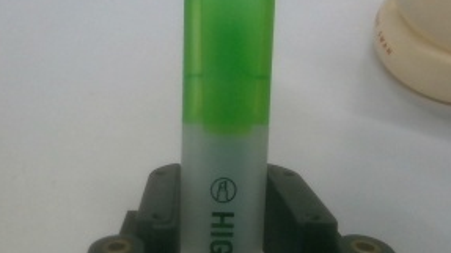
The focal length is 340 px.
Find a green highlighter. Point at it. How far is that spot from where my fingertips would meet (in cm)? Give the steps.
Where the fingertips would meet: at (216, 194), depth: about 11.2 cm
Green highlighter: at (227, 137), depth: about 8.5 cm
Ahead = object depth - fingertip depth = 8.5 - 11.2 = -2.7 cm
Right of the fingertips: about 0.0 cm
Down from the fingertips: about -1.6 cm
Total distance = sqrt(ahead^2 + right^2 + down^2) = sqrt((-2.7)^2 + 0.0^2 + (-1.6)^2) = 3.1 cm
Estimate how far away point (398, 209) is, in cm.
17.1
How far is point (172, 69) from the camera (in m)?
0.24
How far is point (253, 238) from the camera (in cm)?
9.0
